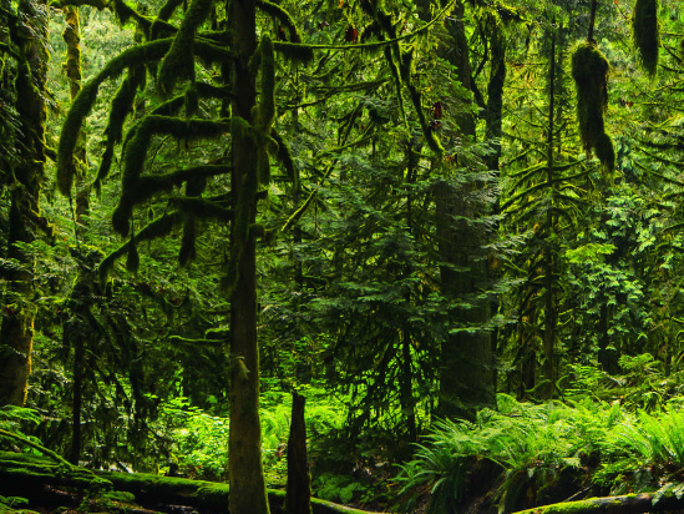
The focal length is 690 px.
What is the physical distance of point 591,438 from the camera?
8931 mm

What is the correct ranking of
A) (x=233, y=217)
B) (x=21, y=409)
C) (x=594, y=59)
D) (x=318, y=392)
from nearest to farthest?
(x=594, y=59) → (x=233, y=217) → (x=21, y=409) → (x=318, y=392)

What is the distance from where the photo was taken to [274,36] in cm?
820

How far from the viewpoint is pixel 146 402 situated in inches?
410

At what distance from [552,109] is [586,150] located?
845 cm

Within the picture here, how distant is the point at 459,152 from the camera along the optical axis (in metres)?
10.8

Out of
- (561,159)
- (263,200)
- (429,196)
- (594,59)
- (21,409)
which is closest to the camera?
(594,59)

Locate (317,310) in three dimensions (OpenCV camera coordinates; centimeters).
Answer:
(-34, 79, 1053)

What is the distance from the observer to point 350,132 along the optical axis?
13.1 meters

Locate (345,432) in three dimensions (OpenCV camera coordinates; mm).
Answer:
(95, 2971, 11929)

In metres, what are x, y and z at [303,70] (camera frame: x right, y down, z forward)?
(-0.55, -2.77, 10.39)

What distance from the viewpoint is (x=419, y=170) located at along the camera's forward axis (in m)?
12.3

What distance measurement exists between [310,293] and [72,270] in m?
3.58

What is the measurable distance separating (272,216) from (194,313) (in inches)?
89.5

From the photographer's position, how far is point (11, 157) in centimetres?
960

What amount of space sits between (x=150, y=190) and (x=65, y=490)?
4983 millimetres

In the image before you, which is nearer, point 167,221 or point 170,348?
point 167,221

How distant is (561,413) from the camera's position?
10268 millimetres

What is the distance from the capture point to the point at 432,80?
1078 cm

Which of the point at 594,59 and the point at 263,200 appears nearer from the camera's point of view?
the point at 594,59

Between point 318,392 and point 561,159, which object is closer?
point 561,159

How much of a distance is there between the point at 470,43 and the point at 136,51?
9.67 m

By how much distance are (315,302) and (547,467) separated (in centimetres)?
400
